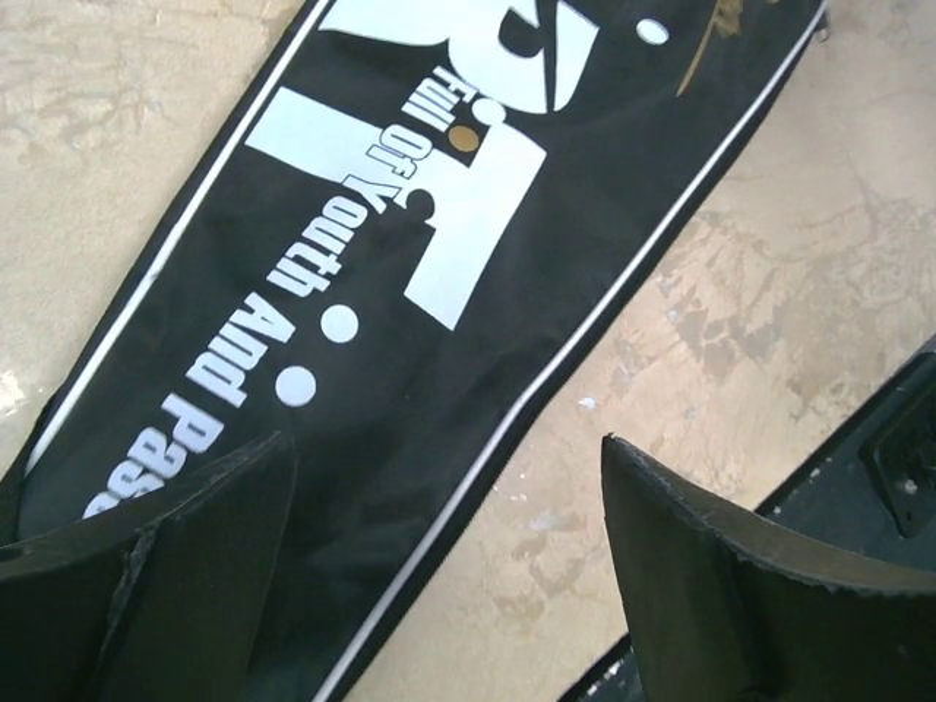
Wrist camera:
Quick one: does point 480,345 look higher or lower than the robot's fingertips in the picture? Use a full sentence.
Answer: Point 480,345 is higher in the picture.
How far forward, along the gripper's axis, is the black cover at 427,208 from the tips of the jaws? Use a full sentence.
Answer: Projected onto the approach axis, the distance from the fingertips to the black cover at 427,208 comes to 10.0 centimeters.
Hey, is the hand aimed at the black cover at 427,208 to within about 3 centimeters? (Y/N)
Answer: Y
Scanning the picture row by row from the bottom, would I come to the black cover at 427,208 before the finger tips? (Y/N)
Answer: N.
